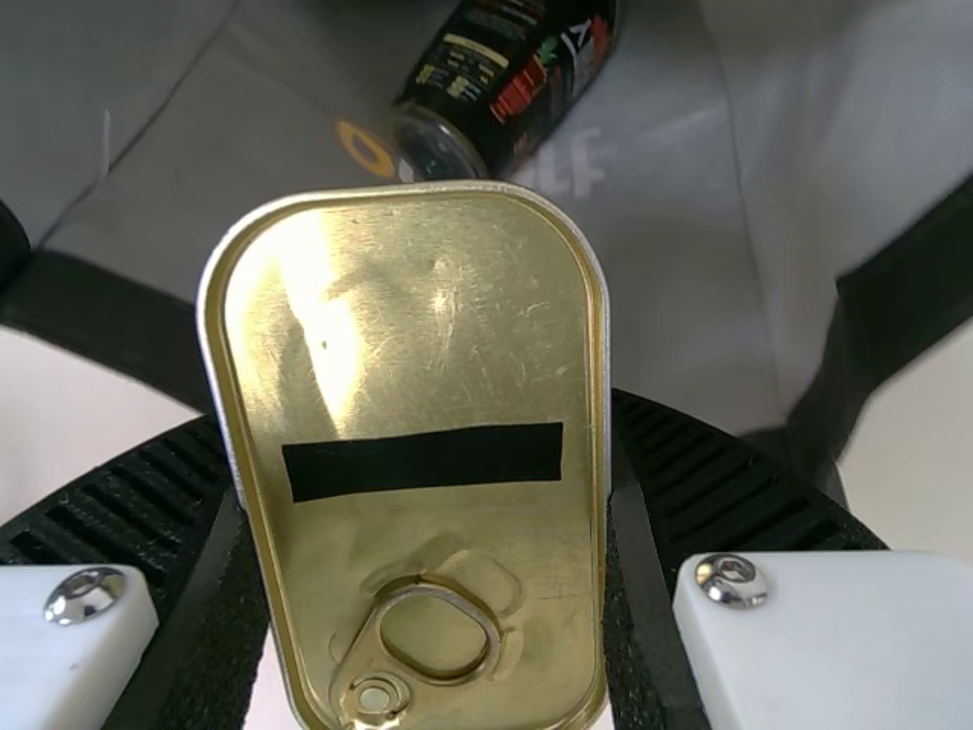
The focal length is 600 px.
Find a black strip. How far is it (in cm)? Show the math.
Position in the image: (426, 460)
Edge pixels: (287, 473), (562, 449)
Span in the image = sqrt((562 - 287)^2 + (473 - 449)^2) = 276 px
True span: about 4.1 cm
Distance = focal length * true span / span in the image = 600 * 4.1 / 276 = 8.9 cm
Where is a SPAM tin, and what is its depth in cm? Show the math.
Position in the image: (435, 358)
Edge pixels: (230, 459), (609, 454)
Span in the image = sqrt((609 - 230)^2 + (459 - 454)^2) = 379 px
True span: about 5.6 cm
Distance = focal length * true span / span in the image = 600 * 5.6 / 379 = 8.9 cm
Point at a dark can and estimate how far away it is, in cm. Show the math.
Position in the image: (508, 84)
Edge pixels: (441, 30), (559, 119)
Span in the image = sqrt((559 - 441)^2 + (119 - 30)^2) = 148 px
True span: about 7.1 cm
Distance = focal length * true span / span in the image = 600 * 7.1 / 148 = 28.8 cm
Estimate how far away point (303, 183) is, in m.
0.32
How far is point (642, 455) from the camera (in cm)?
9.4
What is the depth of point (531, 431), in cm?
9.0
